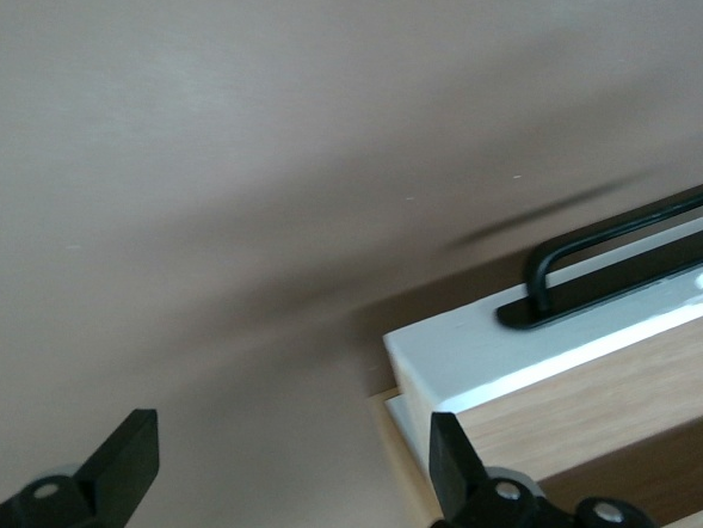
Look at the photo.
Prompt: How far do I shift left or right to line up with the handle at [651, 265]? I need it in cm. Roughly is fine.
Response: Best guess: 19 cm to the right.

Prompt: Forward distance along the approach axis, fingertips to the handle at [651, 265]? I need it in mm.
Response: Around 94 mm forward.

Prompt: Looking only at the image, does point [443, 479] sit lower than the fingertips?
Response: Yes.

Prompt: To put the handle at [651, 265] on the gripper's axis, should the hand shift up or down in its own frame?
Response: The gripper should go up.

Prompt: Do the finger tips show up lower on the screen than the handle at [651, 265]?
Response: Yes.

